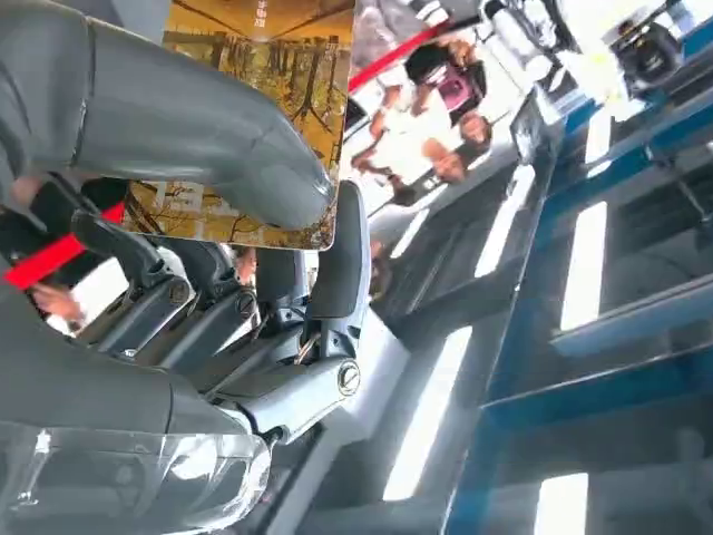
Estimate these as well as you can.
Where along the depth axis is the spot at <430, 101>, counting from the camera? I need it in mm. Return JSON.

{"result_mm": 3392}

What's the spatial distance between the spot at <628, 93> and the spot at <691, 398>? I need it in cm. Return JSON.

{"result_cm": 133.8}

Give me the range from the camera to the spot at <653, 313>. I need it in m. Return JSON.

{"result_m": 2.501}

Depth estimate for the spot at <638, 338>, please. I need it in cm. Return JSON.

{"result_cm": 259.9}

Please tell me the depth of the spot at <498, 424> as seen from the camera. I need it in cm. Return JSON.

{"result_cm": 277.1}

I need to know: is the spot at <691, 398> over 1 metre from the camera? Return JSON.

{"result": true}

